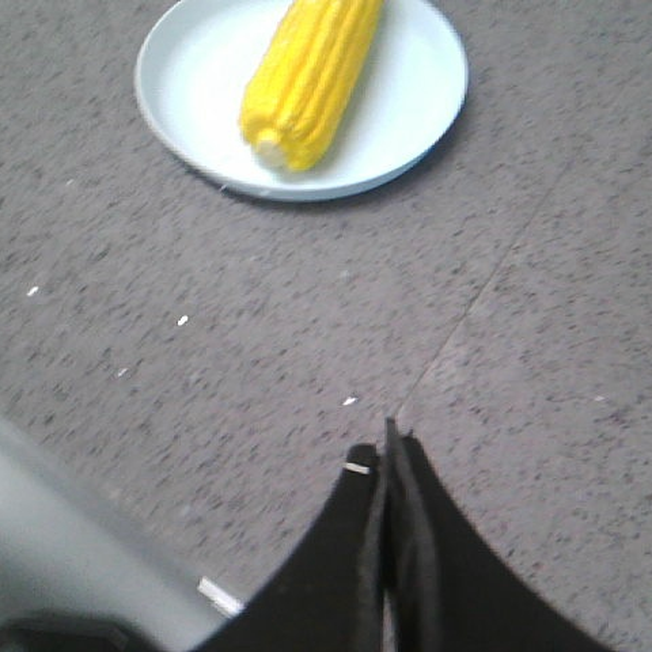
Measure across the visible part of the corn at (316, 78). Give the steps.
Actual span ≈ 5.0 cm
Edge pixels: (264, 56), (352, 94)
Span in pixels = √((352 - 264)² + (94 - 56)²) = 96 px
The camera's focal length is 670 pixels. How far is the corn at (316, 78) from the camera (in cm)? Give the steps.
Depth = focal length × actual span / span in pixels = 670 × 5.0 / 96 = 34.9 cm
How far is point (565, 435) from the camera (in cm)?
29.5
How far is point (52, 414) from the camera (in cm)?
28.8
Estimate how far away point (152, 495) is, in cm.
27.3
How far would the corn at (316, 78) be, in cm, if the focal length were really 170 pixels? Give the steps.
Depth = focal length × actual span / span in pixels = 170 × 5.0 / 96 = 8.9 cm
